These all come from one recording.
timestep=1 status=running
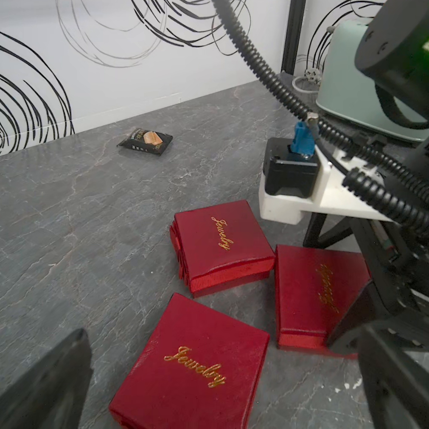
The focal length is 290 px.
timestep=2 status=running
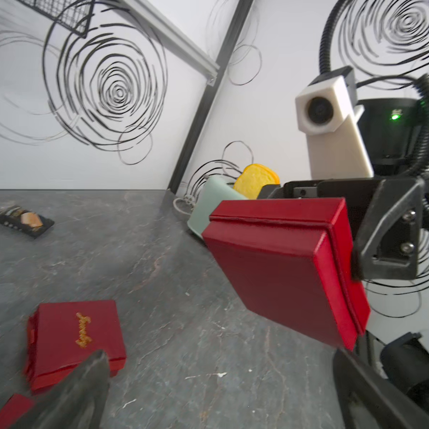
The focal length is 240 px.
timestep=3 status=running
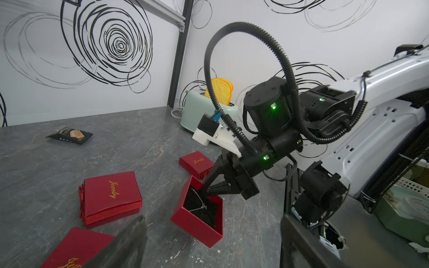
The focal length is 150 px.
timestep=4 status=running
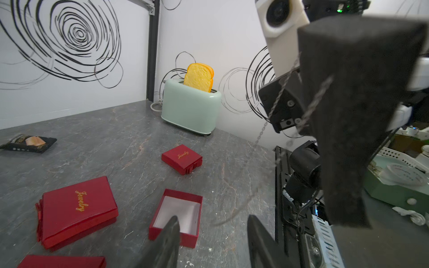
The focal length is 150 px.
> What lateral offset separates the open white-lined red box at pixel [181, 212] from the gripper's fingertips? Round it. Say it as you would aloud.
Left by six centimetres
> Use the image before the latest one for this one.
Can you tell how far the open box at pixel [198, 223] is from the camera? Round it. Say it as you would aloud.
Twenty-two centimetres
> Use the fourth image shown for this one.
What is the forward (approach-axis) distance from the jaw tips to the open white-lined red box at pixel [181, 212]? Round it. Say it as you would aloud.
Fifteen centimetres
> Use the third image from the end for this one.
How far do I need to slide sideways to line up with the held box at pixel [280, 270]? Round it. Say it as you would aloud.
Right by three centimetres
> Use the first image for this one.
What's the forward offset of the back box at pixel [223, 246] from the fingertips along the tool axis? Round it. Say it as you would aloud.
Sixteen centimetres
